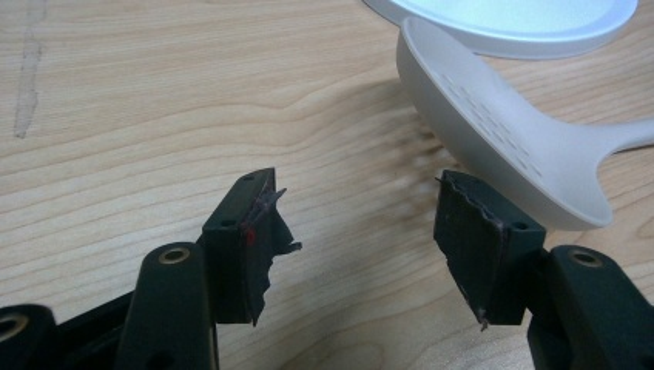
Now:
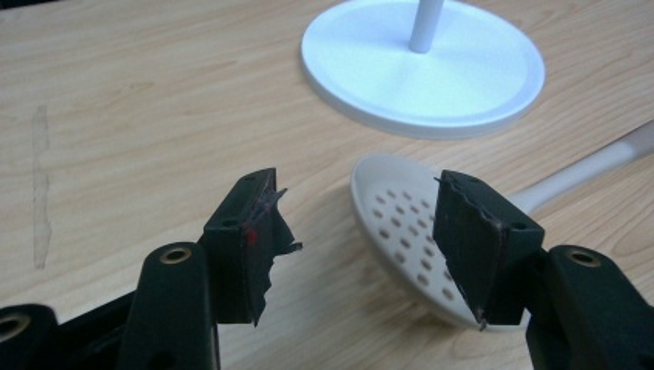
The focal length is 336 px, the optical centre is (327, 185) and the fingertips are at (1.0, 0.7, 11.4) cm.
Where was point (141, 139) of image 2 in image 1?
[152, 22]
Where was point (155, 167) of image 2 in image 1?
[164, 50]
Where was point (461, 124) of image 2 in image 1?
[534, 39]
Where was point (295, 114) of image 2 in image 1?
[333, 15]
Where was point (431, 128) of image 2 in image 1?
[496, 40]
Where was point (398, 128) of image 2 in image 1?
[456, 36]
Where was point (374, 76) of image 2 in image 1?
out of view
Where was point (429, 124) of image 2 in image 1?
[495, 35]
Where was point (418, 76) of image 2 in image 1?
out of view
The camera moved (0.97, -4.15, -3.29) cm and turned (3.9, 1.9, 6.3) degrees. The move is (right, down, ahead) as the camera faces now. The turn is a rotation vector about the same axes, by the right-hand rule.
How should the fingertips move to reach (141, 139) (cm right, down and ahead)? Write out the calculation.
In image 1: (152, 22)
Lens distortion: small
Without the rotation = (152, 22) rotated by (-3.9, -1.9, -6.3) degrees = (127, 67)
Disparity in y = 67 - 139 = -72 px
Pixels from centre = 67 - 185 = -118 px
Depth = (focal length * move down - pixels from centre * move ahead) / disparity = (336 * (-4.15) - (-118) * (-3.29)) / (-72) = (-1394.4 - 388.22) / (-72) = -1782.62 / (-72) = 24.8 cm
Right of the camera = (x - centre x) * depth / focal length = (141 - 327) * 24.8 / 336 = -13.7 cm
Down from the camera = (y - centre y) * depth / focal length = (139 - 185) * 24.8 / 336 = -3.4 cm
Offset = (right, down, depth) - fingertips = (-13.7, -3.4, 24.8) - (1.0, 0.7, 11.4) = (-14.7, -4.1, 13.4) cm
Would closing now pinch that exact spot? no
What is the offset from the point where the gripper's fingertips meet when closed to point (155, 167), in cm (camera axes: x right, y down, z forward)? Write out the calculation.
In image 1: (164, 50)
Lens distortion: small
Without the rotation = (164, 50) rotated by (-3.9, -1.9, -6.3) degrees = (141, 93)
Disparity in y = 93 - 167 = -74 px
Pixels from centre = 93 - 185 = -92 px
Depth = (focal length * move down - pixels from centre * move ahead) / disparity = (336 * (-4.15) - (-92) * (-3.29)) / (-74) = (-1394.4 - 302.68) / (-74) = -1697.08 / (-74) = 22.9 cm
Right of the camera = (x - centre x) * depth / focal length = (155 - 327) * 22.9 / 336 = -11.7 cm
Down from the camera = (y - centre y) * depth / focal length = (167 - 185) * 22.9 / 336 = -1.2 cm
Offset = (right, down, depth) - fingertips = (-11.7, -1.2, 22.9) - (1.0, 0.7, 11.4) = (-12.7, -1.9, 11.5) cm
Would closing now pinch that exact spot? no
